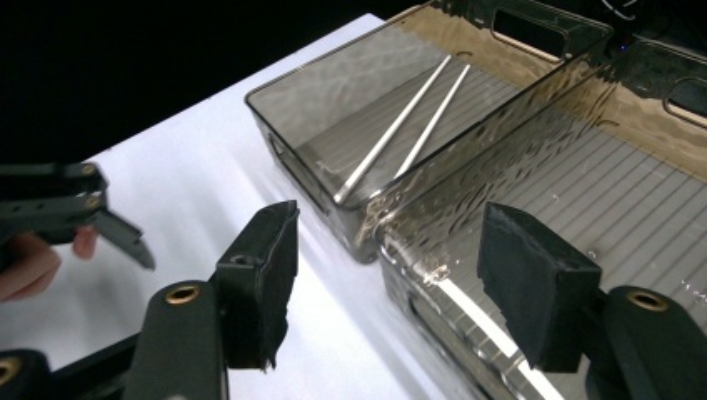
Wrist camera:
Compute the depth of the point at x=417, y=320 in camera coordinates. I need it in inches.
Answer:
8.5
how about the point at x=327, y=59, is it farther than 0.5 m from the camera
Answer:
No.
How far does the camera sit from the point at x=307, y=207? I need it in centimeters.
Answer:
31.8
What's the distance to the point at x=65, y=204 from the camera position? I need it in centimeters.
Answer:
19.5
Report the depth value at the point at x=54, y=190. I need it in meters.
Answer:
0.206
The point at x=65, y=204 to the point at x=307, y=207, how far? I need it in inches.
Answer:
6.6
